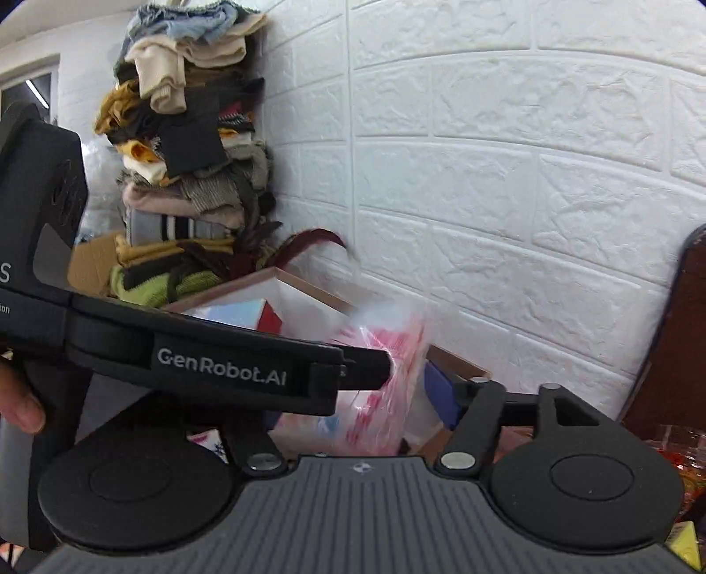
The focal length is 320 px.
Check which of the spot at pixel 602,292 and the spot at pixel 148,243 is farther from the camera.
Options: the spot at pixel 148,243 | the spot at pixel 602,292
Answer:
the spot at pixel 148,243
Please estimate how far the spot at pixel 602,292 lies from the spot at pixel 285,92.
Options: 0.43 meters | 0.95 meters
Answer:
0.43 meters
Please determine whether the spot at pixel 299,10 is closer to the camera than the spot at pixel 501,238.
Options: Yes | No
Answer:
No
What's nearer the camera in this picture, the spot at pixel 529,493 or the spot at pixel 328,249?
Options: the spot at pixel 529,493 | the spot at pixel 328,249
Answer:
the spot at pixel 529,493
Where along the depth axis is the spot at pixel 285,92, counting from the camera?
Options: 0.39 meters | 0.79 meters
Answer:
0.39 meters
